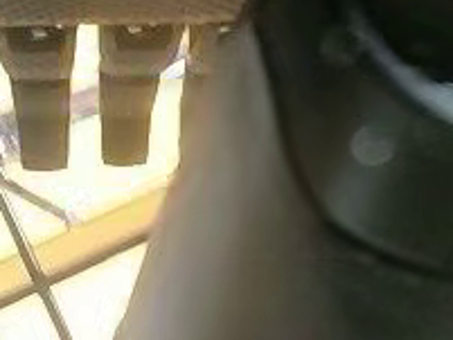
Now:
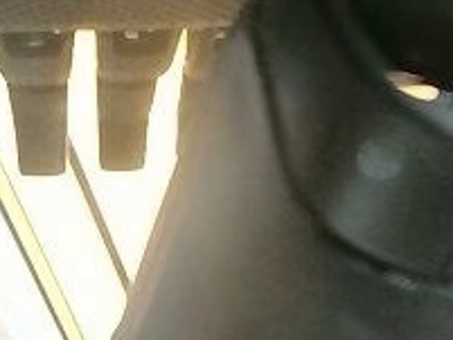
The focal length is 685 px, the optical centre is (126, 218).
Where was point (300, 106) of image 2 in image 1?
on the gripper
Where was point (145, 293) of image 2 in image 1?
on the gripper
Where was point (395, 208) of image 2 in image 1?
on the gripper
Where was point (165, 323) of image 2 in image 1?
on the gripper
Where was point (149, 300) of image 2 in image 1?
on the gripper
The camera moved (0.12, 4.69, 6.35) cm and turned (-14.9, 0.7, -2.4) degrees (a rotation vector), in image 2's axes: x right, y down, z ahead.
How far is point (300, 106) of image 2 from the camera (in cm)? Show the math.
Match in image 1: it moves with the camera, so can't triangulate
Depth ≈ 5.0 cm
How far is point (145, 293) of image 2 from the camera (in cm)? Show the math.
Match in image 1: it moves with the camera, so can't triangulate
Depth ≈ 6.7 cm
